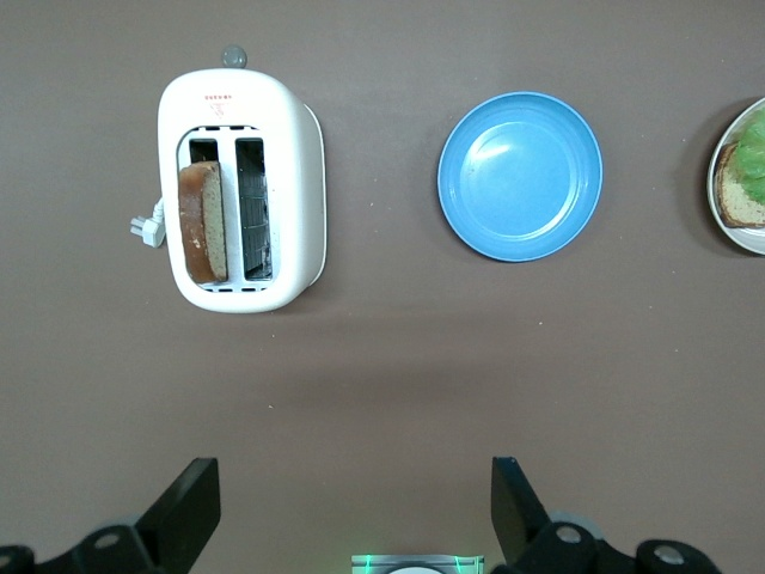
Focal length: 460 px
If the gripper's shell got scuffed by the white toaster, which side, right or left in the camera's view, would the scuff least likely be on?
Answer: right
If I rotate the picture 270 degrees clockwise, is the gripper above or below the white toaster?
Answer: above
